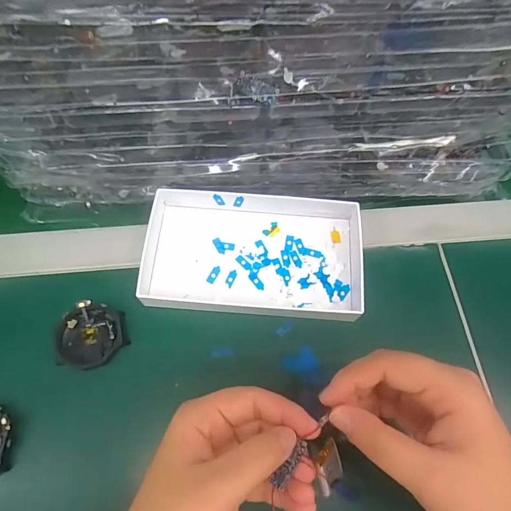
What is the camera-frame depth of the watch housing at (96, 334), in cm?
29.7
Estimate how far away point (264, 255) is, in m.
0.310
